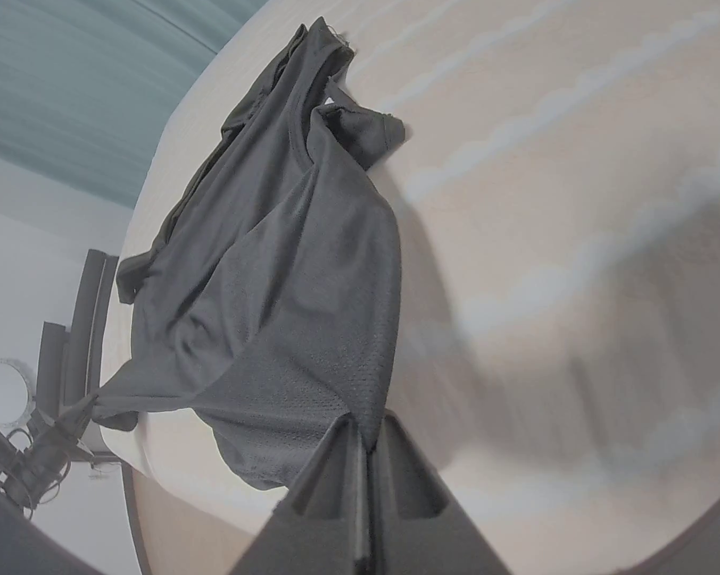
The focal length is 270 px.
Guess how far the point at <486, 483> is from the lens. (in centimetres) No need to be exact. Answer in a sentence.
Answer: The camera depth at the point at <486, 483> is 9 cm.
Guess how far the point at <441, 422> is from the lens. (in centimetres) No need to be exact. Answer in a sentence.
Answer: The camera depth at the point at <441, 422> is 11 cm.
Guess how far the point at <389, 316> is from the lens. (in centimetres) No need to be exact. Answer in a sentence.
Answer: The camera depth at the point at <389, 316> is 12 cm.
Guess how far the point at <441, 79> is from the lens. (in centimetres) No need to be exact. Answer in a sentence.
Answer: The camera depth at the point at <441, 79> is 14 cm.
